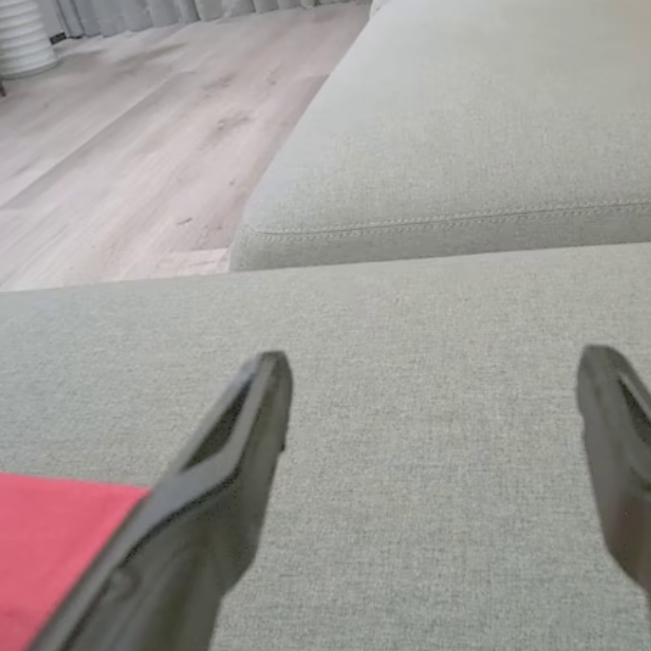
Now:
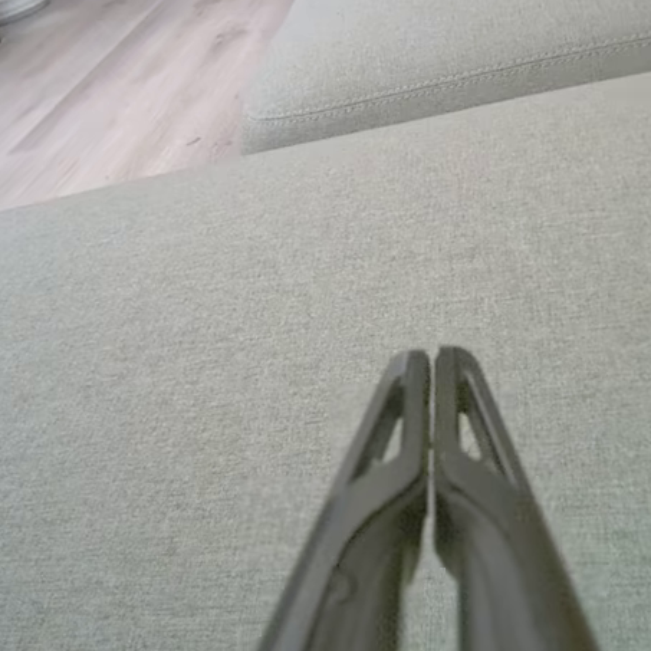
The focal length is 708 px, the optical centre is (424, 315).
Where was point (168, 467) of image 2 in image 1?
hidden
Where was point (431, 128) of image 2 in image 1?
[422, 276]
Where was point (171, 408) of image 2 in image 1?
hidden
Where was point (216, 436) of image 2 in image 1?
hidden
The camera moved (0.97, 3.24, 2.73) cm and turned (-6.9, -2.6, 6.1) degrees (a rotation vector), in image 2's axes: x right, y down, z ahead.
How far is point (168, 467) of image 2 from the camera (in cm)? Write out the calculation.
Same point in image 1: hidden, so can't triangulate
Depth ≈ 26.7 cm
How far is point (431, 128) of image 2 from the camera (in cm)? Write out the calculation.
Same point in image 1: (422, 276)
Lens distortion: small
With the camera's turn undone = (422, 276) rotated by (6.9, 2.6, -6.1) degrees = (446, 188)
Disparity in y = 188 - 128 = 60 px
Pixels from centre = 188 - 315 = -127 px
Depth = (focal length * move down - pixels from centre * move ahead) / disparity = (708 * 3.24 - (-127) * 2.73) / 60 = (2293.92 - (-346.71)) / 60 = 2640.63 / 60 = 44.0 cm
